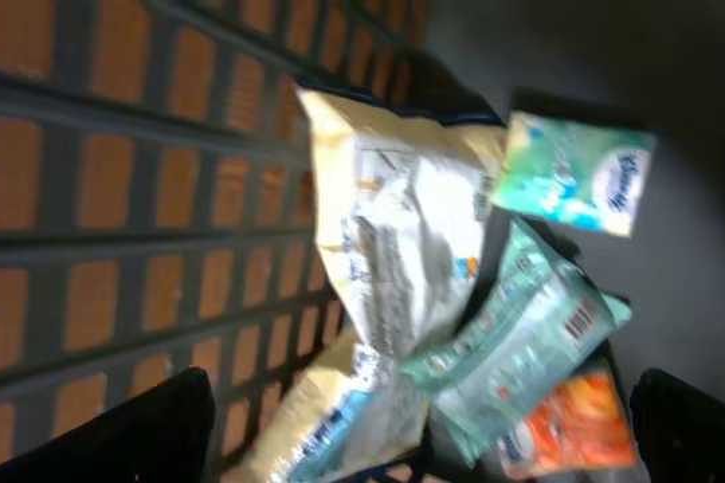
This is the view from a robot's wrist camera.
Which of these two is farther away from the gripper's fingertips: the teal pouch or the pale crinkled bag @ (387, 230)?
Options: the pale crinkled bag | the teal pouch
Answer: the teal pouch
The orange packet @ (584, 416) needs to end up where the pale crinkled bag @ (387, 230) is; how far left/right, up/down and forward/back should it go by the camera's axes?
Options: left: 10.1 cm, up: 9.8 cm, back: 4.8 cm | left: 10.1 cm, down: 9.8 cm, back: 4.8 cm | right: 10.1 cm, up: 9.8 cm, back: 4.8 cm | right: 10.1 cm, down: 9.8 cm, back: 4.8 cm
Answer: left: 10.1 cm, up: 9.8 cm, back: 4.8 cm
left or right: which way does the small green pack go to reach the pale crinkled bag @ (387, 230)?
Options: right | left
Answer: left
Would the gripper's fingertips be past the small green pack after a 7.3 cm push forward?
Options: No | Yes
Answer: No
